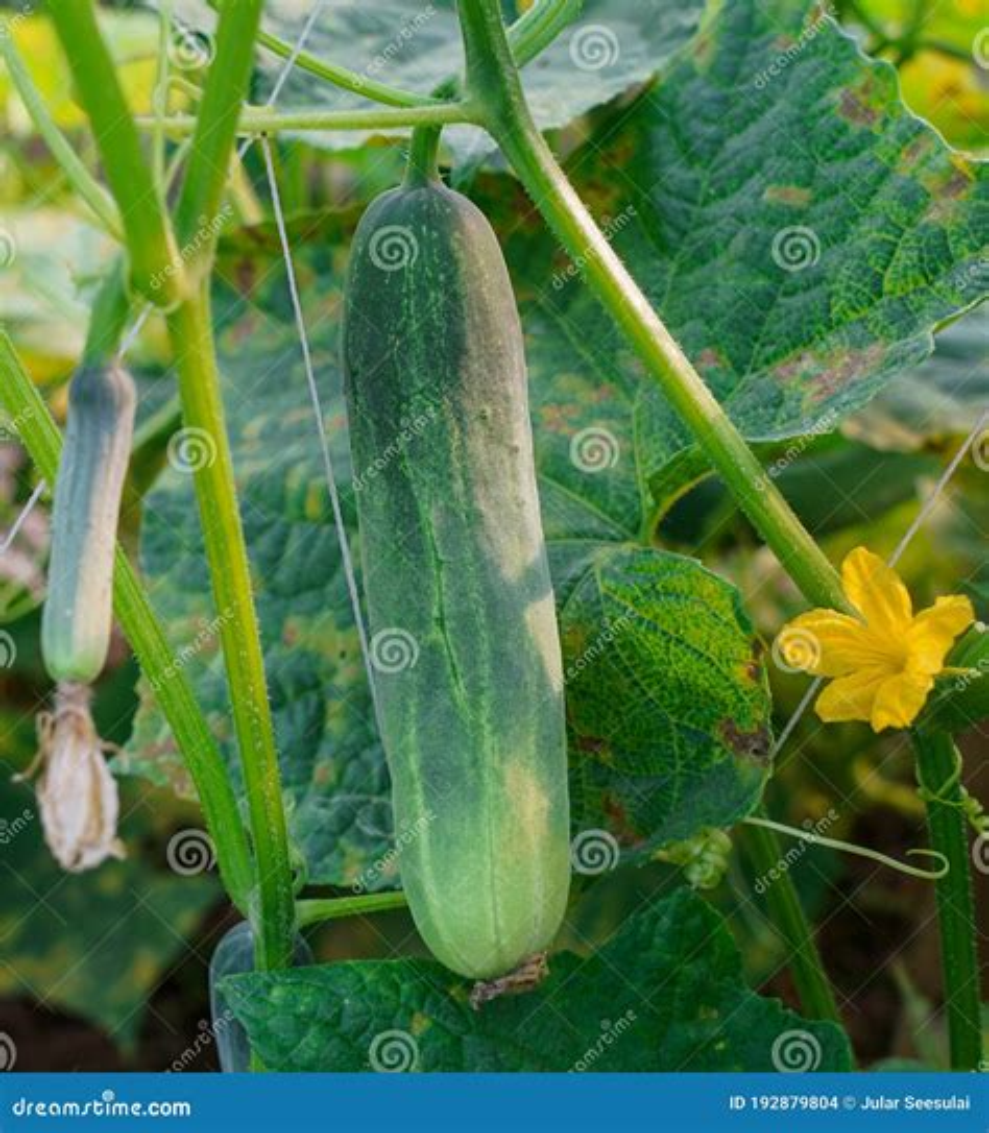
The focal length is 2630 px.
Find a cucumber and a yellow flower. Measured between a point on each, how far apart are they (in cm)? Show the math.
Cucumber: pixel (455, 579), depth ≈ 58.3 cm
Yellow flower: pixel (875, 645), depth ≈ 60.3 cm
Offset in the image plane ≈ 9.7 cm
Depth offset = 60.3 - 58.3 = 2.0 cm
Straight-line distance = √(offset in the image plane² + depth offset²) = √(9.7² + 2.0²) = 9.9 cm
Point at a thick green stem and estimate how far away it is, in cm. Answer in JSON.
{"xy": [238, 620], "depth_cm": 57.7}
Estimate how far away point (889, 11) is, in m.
0.853
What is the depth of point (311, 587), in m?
0.732
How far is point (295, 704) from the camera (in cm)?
71.4
